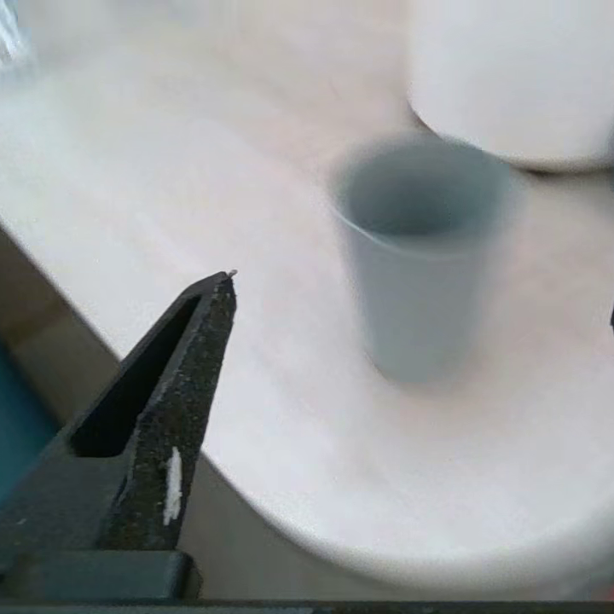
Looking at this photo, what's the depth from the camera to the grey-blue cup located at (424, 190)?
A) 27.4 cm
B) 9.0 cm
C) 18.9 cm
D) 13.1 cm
A
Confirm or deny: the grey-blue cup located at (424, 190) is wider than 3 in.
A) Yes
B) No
B
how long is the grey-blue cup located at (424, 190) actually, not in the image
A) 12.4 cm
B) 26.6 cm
A
